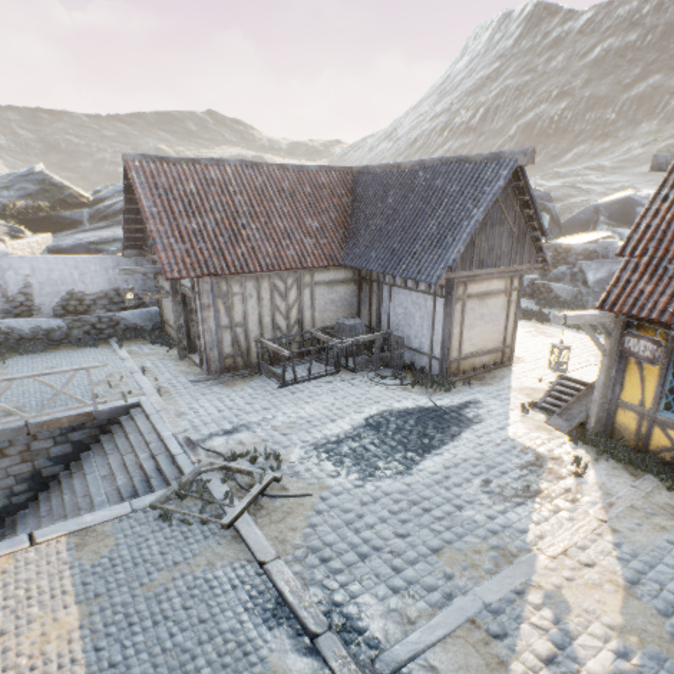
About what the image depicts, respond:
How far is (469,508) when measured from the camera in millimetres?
7480

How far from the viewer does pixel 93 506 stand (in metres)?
9.76

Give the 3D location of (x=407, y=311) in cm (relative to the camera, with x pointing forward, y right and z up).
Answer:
(1384, 217, 73)

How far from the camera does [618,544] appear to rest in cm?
656

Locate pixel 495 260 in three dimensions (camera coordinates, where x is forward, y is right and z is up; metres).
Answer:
(12.87, 4.49, 2.13)

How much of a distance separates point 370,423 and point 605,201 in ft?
93.3

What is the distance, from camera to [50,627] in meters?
5.54

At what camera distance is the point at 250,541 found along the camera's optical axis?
266 inches

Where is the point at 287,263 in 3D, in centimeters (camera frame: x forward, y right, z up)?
(1399, -143, 216)

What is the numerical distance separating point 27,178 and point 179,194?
2169 cm

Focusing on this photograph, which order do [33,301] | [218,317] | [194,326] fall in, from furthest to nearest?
[33,301], [194,326], [218,317]

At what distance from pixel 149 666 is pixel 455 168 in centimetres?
1297

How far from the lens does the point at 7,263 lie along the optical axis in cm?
1611

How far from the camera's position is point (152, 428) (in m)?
10.9

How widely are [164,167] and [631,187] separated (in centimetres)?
5804

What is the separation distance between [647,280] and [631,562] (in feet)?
16.8

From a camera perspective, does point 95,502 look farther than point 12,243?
No

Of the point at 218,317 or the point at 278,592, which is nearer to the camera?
the point at 278,592

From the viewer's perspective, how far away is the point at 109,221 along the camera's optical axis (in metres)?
29.0

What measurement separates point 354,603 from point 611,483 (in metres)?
5.46

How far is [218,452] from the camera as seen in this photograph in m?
9.32

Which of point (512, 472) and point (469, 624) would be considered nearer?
point (469, 624)

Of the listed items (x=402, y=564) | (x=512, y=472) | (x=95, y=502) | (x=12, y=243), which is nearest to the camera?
(x=402, y=564)
